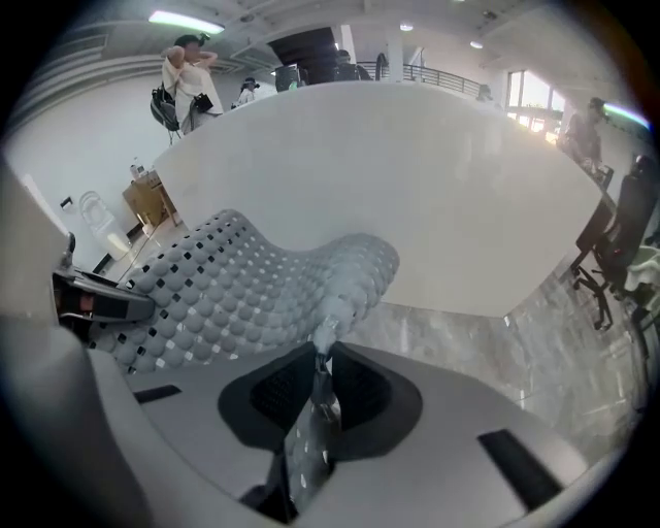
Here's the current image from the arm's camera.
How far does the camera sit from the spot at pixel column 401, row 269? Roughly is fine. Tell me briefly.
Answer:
Looks like 42 cm.
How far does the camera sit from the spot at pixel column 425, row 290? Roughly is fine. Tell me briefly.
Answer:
Looks like 44 cm.
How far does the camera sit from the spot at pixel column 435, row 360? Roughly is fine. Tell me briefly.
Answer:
Looks like 38 cm.
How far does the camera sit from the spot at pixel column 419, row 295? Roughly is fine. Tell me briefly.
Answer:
Looks like 47 cm.
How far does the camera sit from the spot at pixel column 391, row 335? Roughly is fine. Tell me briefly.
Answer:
Looks like 46 cm.
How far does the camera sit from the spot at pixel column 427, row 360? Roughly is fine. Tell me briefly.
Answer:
Looks like 39 cm.
